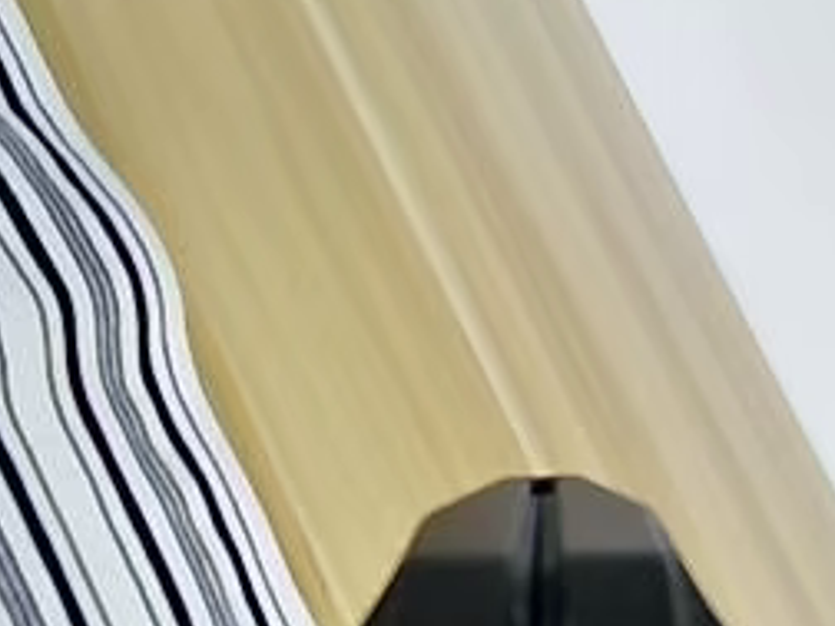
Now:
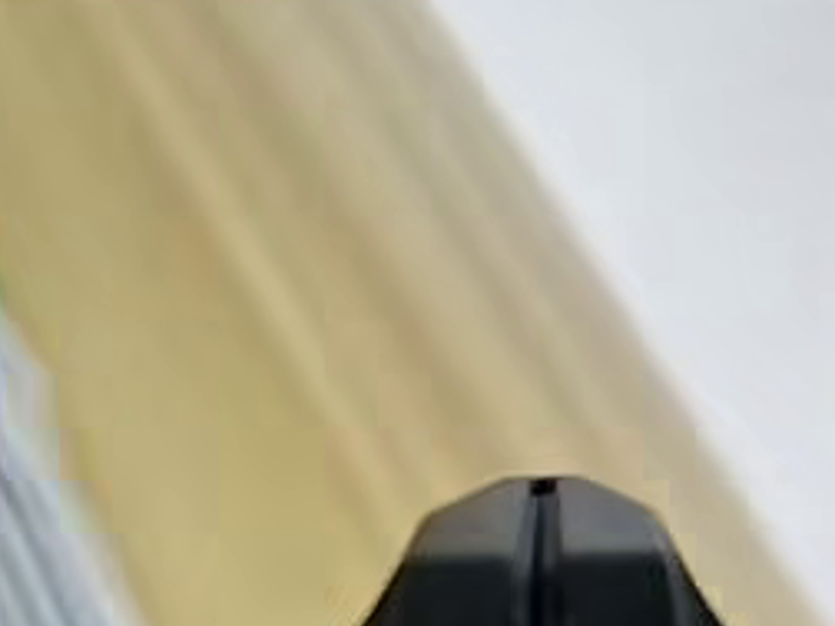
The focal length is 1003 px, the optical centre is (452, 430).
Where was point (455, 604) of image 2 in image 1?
on the gripper
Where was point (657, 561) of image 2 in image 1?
on the gripper
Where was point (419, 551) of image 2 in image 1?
on the gripper
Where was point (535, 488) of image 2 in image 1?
on the gripper
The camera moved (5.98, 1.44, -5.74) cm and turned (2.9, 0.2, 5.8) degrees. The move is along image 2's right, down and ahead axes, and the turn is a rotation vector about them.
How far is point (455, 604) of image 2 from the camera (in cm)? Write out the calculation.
Same point in image 1: it moves with the camera, so can't triangulate
Estimated depth ≈ 7.2 cm
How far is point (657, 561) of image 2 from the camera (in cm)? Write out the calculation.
Same point in image 1: it moves with the camera, so can't triangulate
Estimated depth ≈ 7.6 cm
